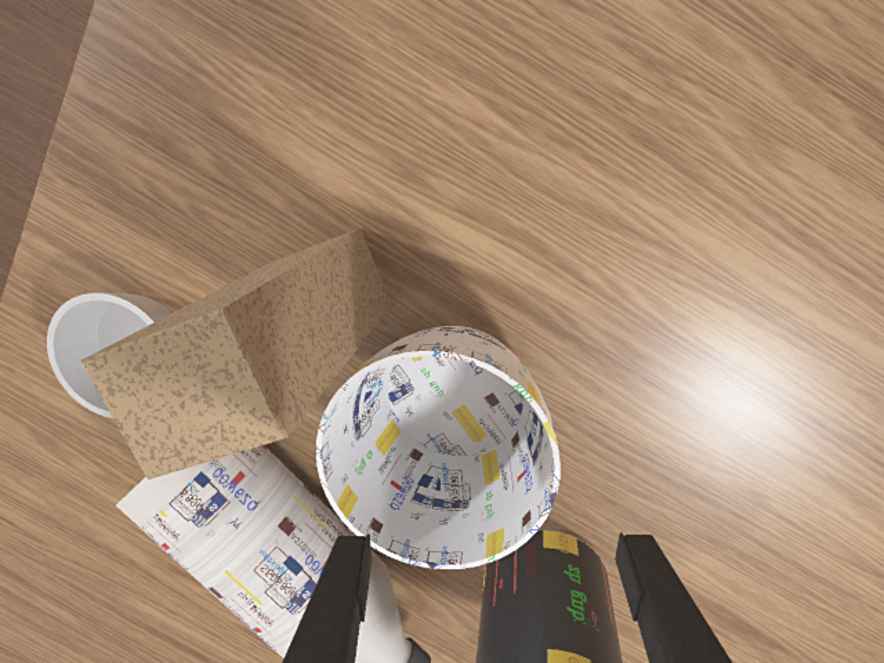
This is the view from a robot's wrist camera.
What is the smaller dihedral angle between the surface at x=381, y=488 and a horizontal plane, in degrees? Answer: 81
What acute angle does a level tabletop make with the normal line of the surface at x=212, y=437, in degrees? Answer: 90
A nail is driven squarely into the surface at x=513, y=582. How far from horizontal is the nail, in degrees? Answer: 0
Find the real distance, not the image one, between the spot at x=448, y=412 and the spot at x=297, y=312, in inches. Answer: 5.1
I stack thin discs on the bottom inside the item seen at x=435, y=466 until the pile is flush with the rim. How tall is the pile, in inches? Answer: 2.7
